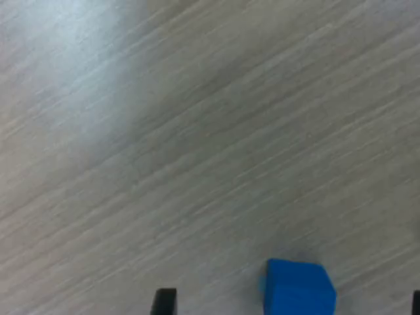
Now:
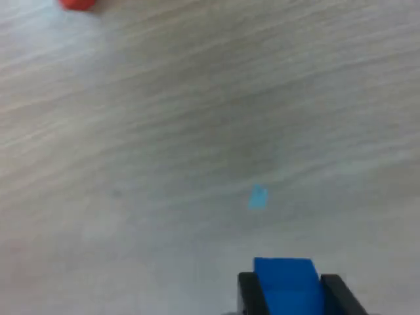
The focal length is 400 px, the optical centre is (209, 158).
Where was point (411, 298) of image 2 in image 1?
out of view
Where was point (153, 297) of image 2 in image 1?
out of view
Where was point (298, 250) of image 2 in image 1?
out of view
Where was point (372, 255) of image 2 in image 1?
out of view
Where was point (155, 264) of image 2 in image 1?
out of view
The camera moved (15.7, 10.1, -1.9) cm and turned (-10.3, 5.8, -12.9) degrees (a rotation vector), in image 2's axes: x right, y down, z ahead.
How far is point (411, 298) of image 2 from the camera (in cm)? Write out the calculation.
Same point in image 1: out of view, so can't triangulate
Estimated depth: about 27.2 cm
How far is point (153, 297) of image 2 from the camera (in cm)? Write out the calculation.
Same point in image 1: out of view, so can't triangulate
Estimated depth: about 27.6 cm
